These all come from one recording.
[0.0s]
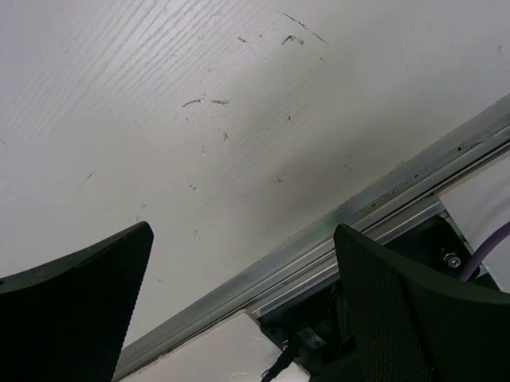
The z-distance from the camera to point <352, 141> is two hundred forty millimetres.
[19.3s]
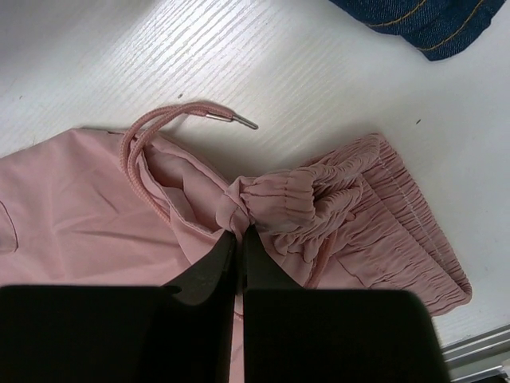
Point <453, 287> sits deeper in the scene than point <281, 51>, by thirty-six millimetres.
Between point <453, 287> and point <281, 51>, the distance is two hundred two millimetres.
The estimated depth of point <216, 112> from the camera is two hundred eight millimetres.
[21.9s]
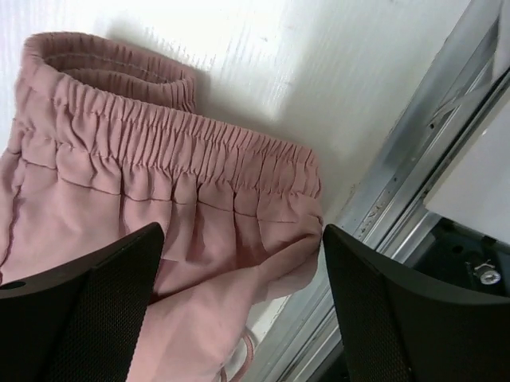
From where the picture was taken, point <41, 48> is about one hundred thirty-one millimetres away.
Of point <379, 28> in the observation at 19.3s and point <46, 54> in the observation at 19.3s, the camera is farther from point <46, 54> in the observation at 19.3s.
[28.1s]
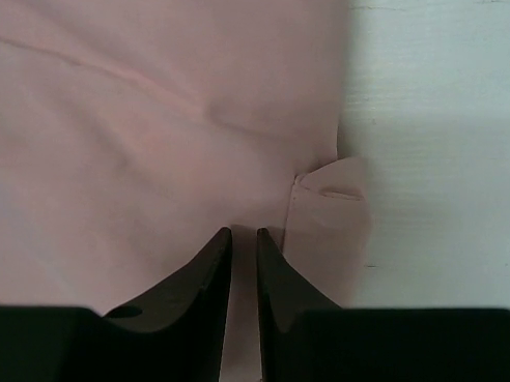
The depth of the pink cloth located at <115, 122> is one hundred seventy-eight millimetres.
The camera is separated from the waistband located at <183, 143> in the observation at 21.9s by one hundred forty-eight millimetres.
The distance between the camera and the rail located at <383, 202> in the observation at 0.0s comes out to two hundred seventy-two millimetres.
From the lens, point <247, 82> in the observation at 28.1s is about one hundred sixty-six millimetres away.
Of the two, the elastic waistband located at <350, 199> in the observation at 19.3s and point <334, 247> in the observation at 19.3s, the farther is point <334, 247> in the observation at 19.3s.
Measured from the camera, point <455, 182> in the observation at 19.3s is two hundred seven millimetres away.
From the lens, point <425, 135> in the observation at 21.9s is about one hundred seventy-four millimetres away.
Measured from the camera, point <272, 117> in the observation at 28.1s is one hundred sixty-eight millimetres away.
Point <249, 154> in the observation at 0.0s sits two hundred fifty millimetres from the camera.
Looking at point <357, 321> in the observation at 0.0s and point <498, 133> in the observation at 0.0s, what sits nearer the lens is point <357, 321> in the observation at 0.0s.
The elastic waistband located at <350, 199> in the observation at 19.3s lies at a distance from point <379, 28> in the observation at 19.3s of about ninety-one millimetres.
